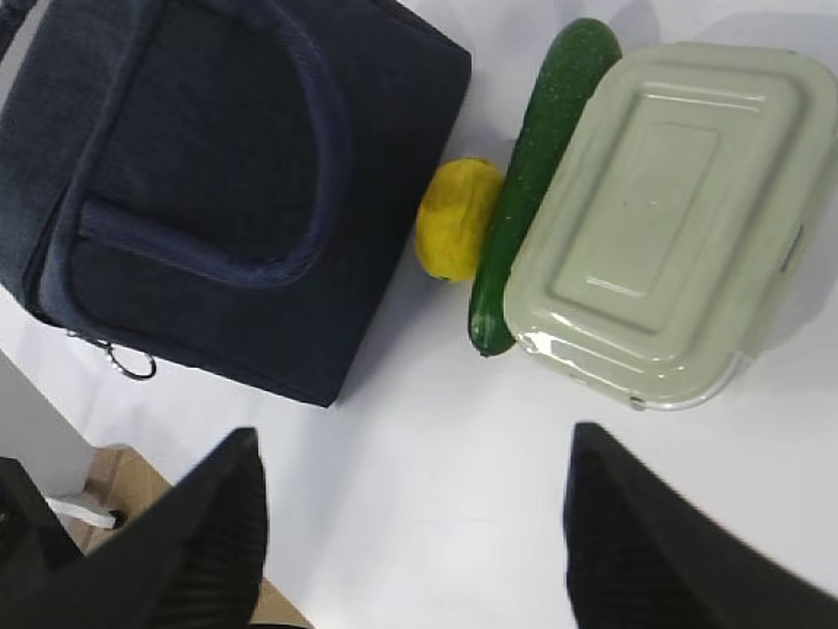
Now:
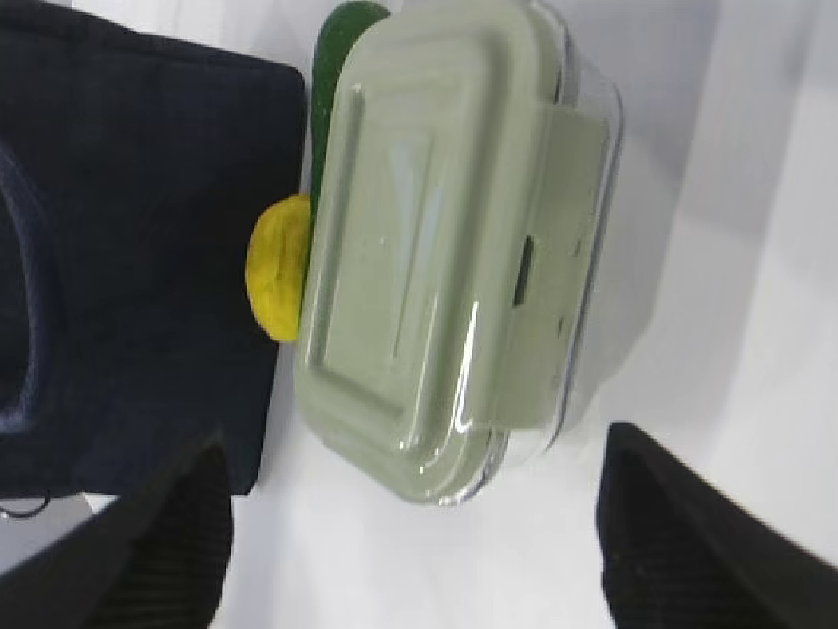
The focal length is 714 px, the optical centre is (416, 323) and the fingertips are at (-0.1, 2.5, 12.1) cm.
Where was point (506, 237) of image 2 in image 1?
[787, 222]
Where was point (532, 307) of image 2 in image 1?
[788, 275]
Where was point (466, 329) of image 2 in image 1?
[735, 281]
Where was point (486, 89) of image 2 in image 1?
[794, 117]
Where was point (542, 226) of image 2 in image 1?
[810, 219]
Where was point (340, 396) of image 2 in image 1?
[579, 314]
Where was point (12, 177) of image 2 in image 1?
[316, 70]
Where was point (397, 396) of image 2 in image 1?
[652, 321]
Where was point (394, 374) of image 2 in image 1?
[650, 305]
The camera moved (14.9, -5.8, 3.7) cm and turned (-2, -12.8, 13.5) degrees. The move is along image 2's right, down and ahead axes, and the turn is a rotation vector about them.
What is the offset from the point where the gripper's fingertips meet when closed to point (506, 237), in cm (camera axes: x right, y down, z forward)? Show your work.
In image 1: (787, 222)
Lens distortion: small
Without the rotation = (787, 222) rotated by (2, 12.8, -13.5) degrees = (978, 60)
Parallax in x = 978 - 506 = 472 px
Pixels from centre = 978 - 416 = 562 px
Depth = (focal length * move right - pixels from centre * move ahead) / parallax = (714 * 14.9 - 562 * 3.7) / 472 = (10638.6 - 2079.4) / 472 = 8559.2 / 472 = 18.1 cm
Right of the camera = (x - centre x) * depth / focal length = (506 - 416) * 18.1 / 714 = 2.3 cm
Down from the camera = (y - centre y) * depth / focal length = (237 - 323) * 18.1 / 714 = -2.2 cm
Offset = (right, down, depth) - fingertips = (2.3, -2.2, 18.1) - (-0.1, 2.5, 12.1) = (2.4, -4.7, 6.0) cm
If I closed now, would that point be between the fingertips? no
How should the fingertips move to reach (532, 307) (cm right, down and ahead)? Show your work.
In image 1: (788, 275)
Lens distortion: small
Without the rotation = (788, 275) rotated by (2, 12.8, -13.5) degrees = (993, 120)
Parallax in x = 993 - 532 = 461 px
Pixels from centre = 993 - 416 = 577 px
Depth = (focal length * move right - pixels from centre * move ahead) / parallax = (714 * 14.9 - 577 * 3.7) / 461 = (10638.6 - 2134.9) / 461 = 8503.7 / 461 = 18.4 cm
Right of the camera = (x - centre x) * depth / focal length = (532 - 416) * 18.4 / 714 = 3.0 cm
Down from the camera = (y - centre y) * depth / focal length = (307 - 323) * 18.4 / 714 = -0.4 cm
Offset = (right, down, depth) - fingertips = (3.0, -0.4, 18.4) - (-0.1, 2.5, 12.1) = (3.1, -2.9, 6.3) cm
If I closed now, would that point be between the fingertips? no
